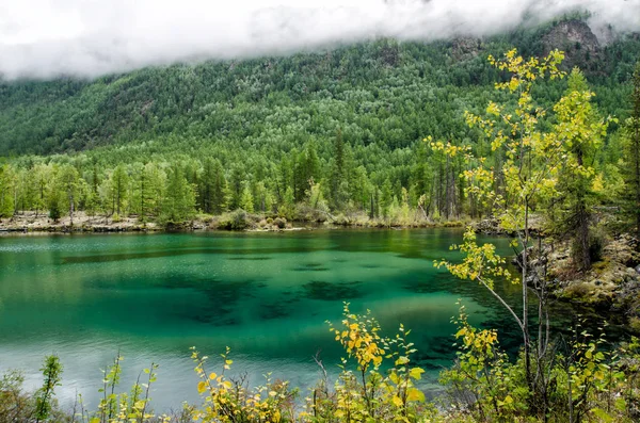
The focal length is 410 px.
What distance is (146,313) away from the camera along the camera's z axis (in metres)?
23.0

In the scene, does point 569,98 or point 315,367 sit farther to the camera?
point 315,367

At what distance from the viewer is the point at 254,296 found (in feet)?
89.1

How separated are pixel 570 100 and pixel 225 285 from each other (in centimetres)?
2753

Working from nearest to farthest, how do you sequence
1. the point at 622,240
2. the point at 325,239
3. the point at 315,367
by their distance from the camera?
the point at 315,367
the point at 622,240
the point at 325,239

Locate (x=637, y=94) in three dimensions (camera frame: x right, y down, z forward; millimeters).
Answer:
(22213, -8213, 28906)

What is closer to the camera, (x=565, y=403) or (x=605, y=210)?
(x=565, y=403)

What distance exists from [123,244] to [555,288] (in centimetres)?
5360

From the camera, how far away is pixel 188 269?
3791 centimetres

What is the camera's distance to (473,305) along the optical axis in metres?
24.2

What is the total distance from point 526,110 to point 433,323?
15262mm

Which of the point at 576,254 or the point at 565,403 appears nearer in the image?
the point at 565,403

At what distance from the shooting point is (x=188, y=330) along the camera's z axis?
20.0m

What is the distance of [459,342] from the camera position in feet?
58.1

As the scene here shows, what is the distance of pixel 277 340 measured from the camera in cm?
1869

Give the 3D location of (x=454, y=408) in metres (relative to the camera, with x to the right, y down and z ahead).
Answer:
(3.17, 4.64, 9.71)

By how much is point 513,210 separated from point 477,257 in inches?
50.3

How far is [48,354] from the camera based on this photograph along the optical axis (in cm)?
1669

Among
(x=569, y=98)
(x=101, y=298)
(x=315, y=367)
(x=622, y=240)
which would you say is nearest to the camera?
(x=569, y=98)

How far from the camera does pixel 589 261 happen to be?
27.5 metres

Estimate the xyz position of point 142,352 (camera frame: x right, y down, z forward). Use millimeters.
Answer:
(-7399, 5866, 17203)

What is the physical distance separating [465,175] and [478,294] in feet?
70.0

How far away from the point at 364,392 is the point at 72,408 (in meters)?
10.4
